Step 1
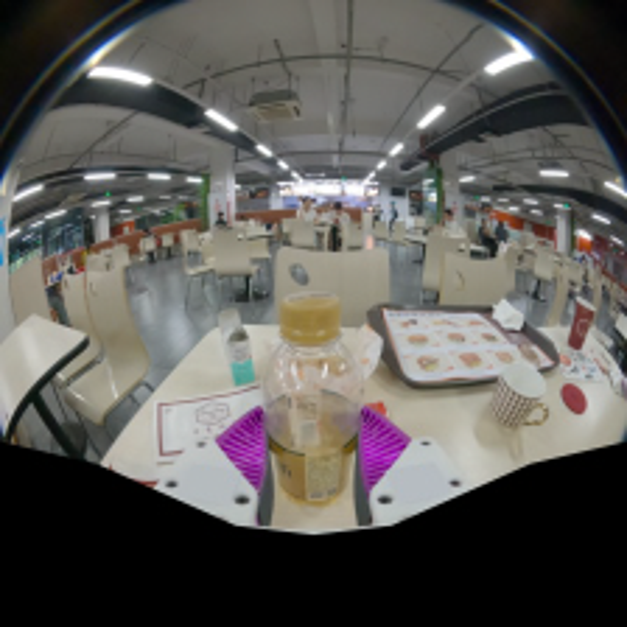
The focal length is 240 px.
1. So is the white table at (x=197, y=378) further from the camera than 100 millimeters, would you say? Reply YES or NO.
YES
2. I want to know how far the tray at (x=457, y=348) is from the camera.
393 millimeters
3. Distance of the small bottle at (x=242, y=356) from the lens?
322 millimeters
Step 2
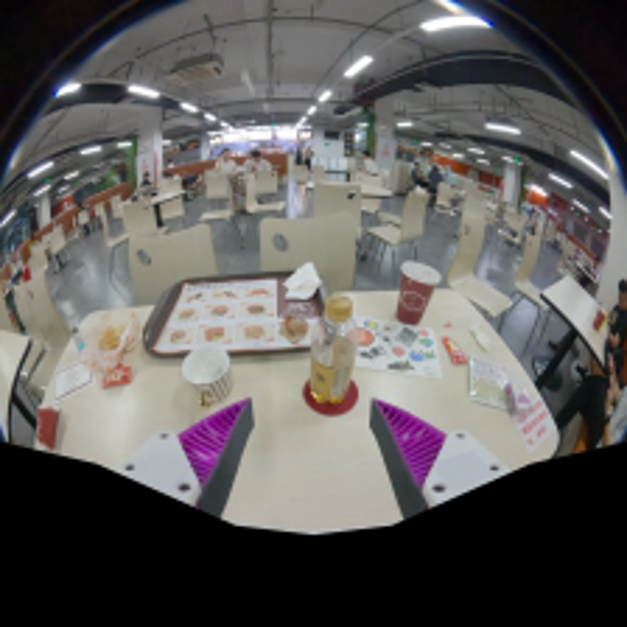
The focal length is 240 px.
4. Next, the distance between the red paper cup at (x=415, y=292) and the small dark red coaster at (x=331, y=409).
293 millimeters
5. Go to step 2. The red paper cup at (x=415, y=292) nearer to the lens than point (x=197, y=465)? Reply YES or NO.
NO
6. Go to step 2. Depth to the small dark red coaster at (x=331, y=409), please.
362 millimeters
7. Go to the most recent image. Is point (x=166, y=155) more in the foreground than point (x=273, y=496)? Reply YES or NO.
NO
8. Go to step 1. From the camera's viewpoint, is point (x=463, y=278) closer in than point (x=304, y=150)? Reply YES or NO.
YES
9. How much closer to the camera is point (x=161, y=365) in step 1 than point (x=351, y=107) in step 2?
3578 millimeters
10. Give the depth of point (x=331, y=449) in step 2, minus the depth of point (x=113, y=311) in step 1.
-341 millimeters
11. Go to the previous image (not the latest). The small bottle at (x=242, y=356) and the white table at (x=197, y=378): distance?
96 millimeters
